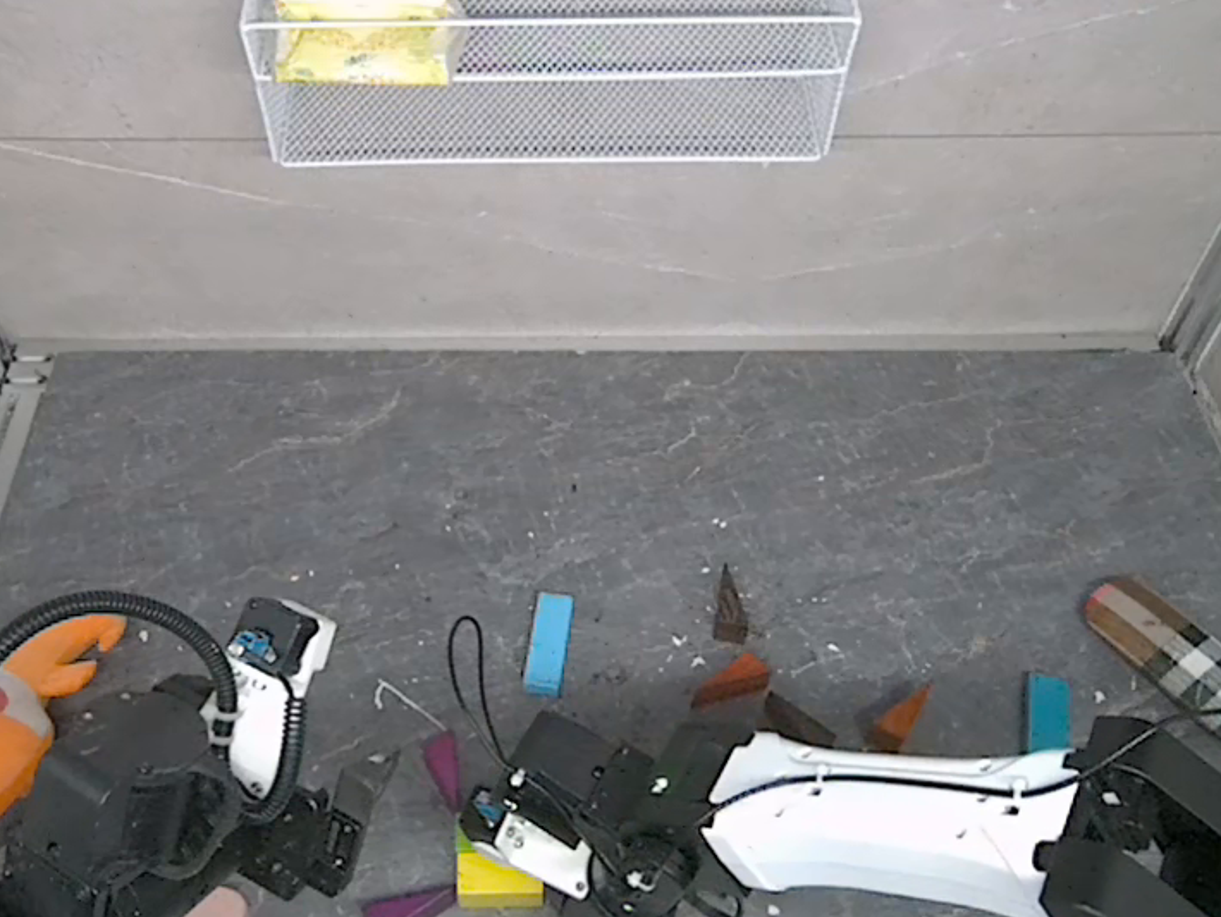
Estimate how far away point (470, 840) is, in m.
0.813
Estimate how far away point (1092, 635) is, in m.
1.014
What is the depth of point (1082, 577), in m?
1.062
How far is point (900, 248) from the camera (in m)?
1.178
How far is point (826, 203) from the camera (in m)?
1.144
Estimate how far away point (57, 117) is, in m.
1.067
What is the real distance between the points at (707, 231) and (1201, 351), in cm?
52.4
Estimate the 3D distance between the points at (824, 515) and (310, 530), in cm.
45.2
